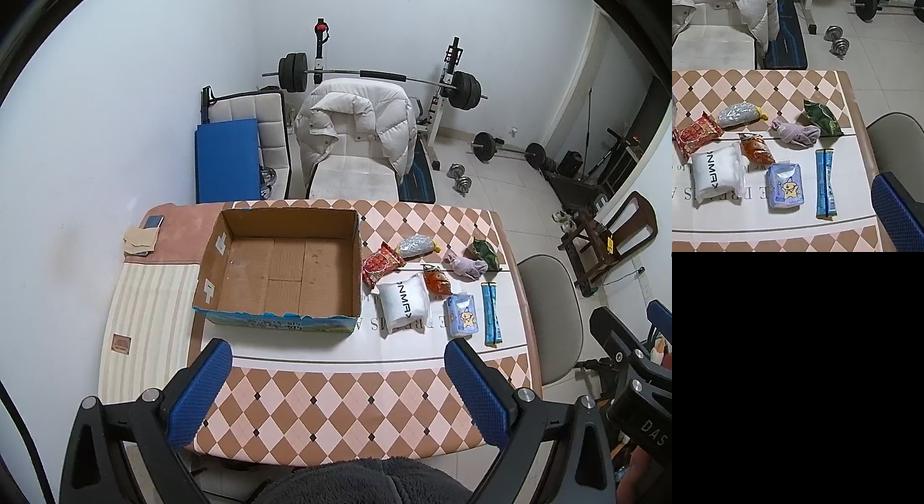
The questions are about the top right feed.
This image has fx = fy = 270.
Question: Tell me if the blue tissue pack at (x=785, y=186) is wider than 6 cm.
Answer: Yes

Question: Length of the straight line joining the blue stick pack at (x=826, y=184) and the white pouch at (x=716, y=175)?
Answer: I'd say 27.7 cm.

